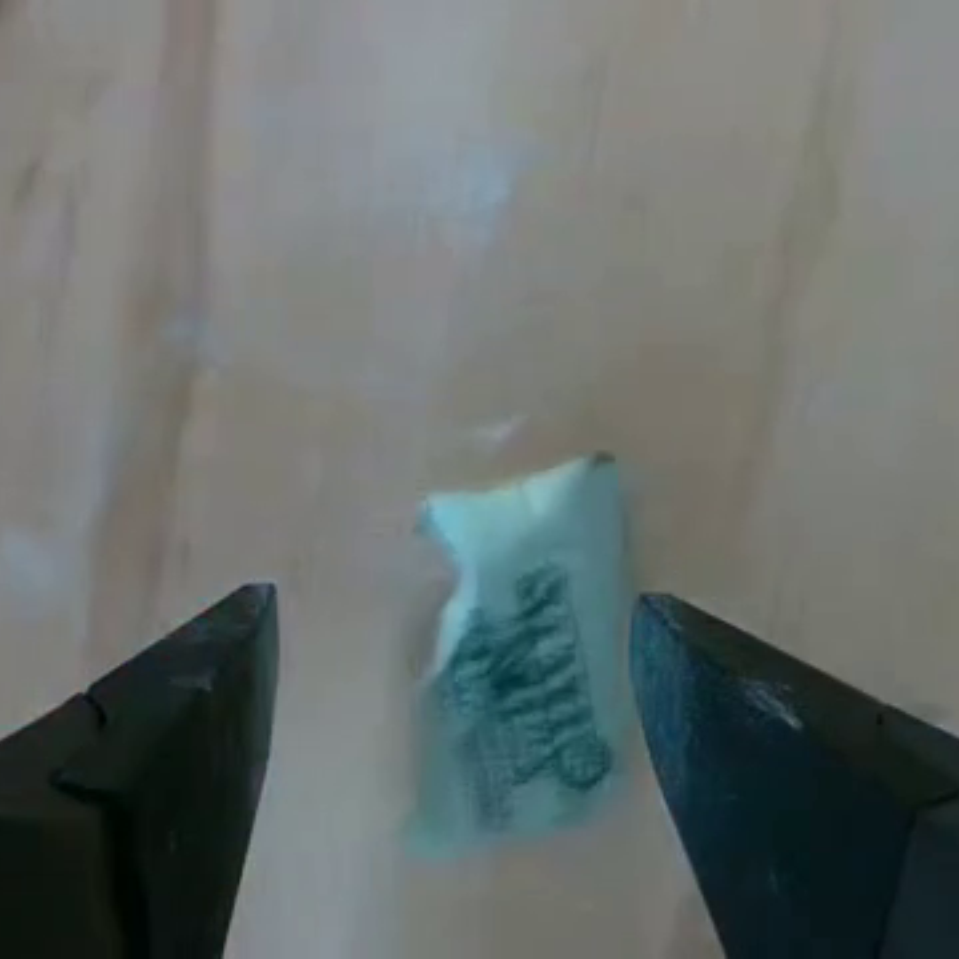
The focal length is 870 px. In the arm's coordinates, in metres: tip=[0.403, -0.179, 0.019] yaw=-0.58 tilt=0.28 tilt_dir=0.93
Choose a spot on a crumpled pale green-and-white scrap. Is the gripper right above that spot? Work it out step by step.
Crumpled pale green-and-white scrap: pixel (523, 685)
Where the gripper would land: (460, 617)
Offset right in the picture ≈ 0.009 m
Offset up in the picture ≈ -0.010 m
Picture right, in the arm's axes = (cos(yaw), sin(yaw)) = (cos(-0.58), sin(-0.58)) = (0.836, -0.548)
Picture up, in the arm's axes = (-sin(yaw), cos(yaw)) = (0.548, 0.836)
Move = offset right * picture right + offset up * picture up = 0.009 * (0.836, -0.548) + (-0.010) * (0.548, 0.836) = (0.002, -0.013) m
Target = tip + move = (0.403, -0.179) + (0.002, -0.013) = (0.405, -0.192) m
Length of the move = sqrt(0.002^2 + (-0.013)^2) = 0.013 m
Lined up (within 0.02 m)? 0.013 < 0.02, so yes
